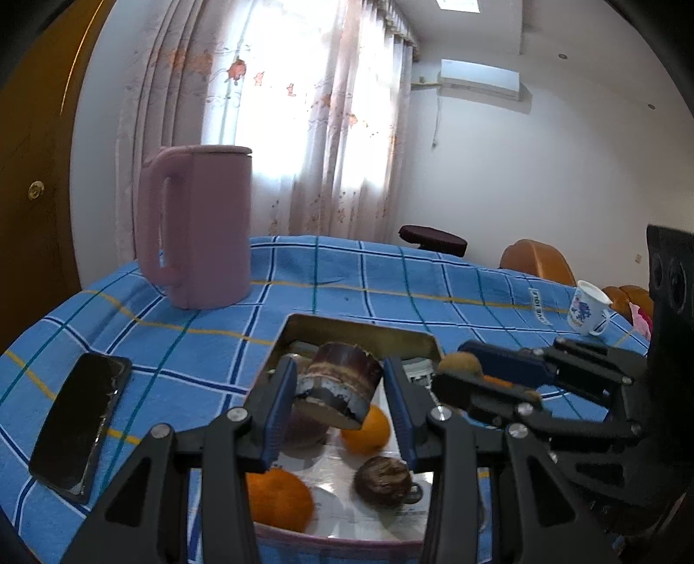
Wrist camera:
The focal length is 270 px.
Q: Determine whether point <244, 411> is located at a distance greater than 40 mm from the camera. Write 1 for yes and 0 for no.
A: 1
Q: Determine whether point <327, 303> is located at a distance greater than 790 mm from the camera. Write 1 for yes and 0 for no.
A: 0
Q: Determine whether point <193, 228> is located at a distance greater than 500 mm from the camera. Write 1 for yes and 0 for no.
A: 0
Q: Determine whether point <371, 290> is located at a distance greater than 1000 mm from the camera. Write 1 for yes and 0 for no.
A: 0
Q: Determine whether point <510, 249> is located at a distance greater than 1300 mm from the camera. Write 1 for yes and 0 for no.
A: 1
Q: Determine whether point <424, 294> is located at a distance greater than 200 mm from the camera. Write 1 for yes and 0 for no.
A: 1
